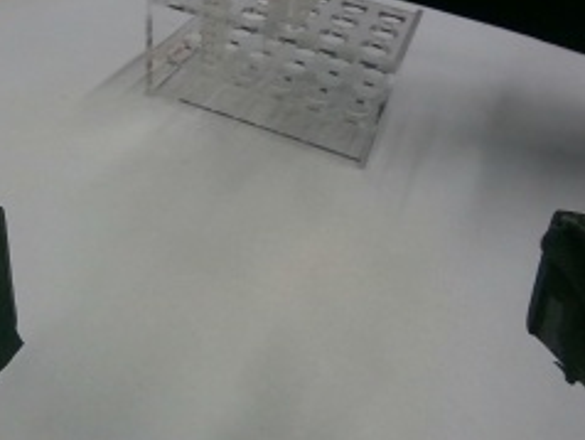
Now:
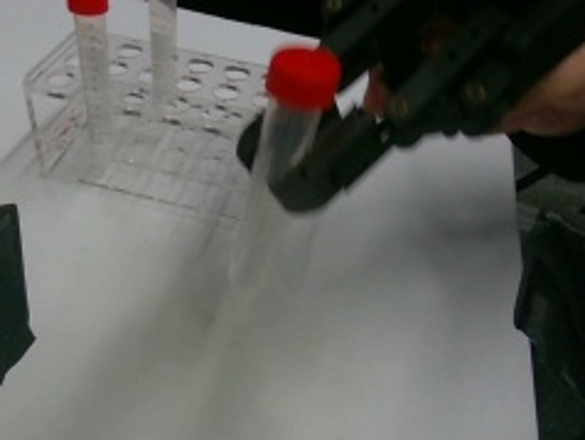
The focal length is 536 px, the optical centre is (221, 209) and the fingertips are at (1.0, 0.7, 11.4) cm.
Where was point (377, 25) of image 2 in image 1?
out of view
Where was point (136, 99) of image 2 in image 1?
[255, 15]
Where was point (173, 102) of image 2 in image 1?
[291, 22]
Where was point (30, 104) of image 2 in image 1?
[149, 21]
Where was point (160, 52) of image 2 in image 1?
out of view
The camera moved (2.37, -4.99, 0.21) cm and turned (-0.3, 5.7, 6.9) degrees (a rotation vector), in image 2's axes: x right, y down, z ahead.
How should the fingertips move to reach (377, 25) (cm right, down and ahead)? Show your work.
Same point in image 1: out of view, so can't triangulate
Estimated depth: about 18.7 cm
Right of the camera = (x - centre x) * depth / focal length = (377 - 221) * 18.7 / 536 = 5.4 cm
Down from the camera = (y - centre y) * depth / focal length = (25 - 209) * 18.7 / 536 = -6.4 cm
Offset = (right, down, depth) - fingertips = (5.4, -6.4, 18.7) - (1.0, 0.7, 11.4) = (4.4, -7.1, 7.3) cm
Would closing now pinch that exact spot? no
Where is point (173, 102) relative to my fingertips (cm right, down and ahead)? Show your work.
Same point in image 1: (291, 22)
Lens distortion: small
With the camera's turn undone = (291, 22) rotated by (0.3, -5.7, -6.9) degrees = (215, 16)
Shift in y = 16 - 102 = -86 px
Pixels from centre = 16 - 209 = -193 px
Depth = (focal length * move down - pixels from centre * move ahead) / shift = (536 * (-4.99) - (-193) * 0.21) / (-86) = (-2674.64 - (-40.53)) / (-86) = -2634.11 / (-86) = 30.6 cm
Right of the camera = (x - centre x) * depth / focal length = (173 - 221) * 30.6 / 536 = -2.7 cm
Down from the camera = (y - centre y) * depth / focal length = (102 - 209) * 30.6 / 536 = -6.1 cm
Offset = (right, down, depth) - fingertips = (-2.7, -6.1, 30.6) - (1.0, 0.7, 11.4) = (-3.7, -6.8, 19.2) cm
Would closing now pinch that exact spot? no
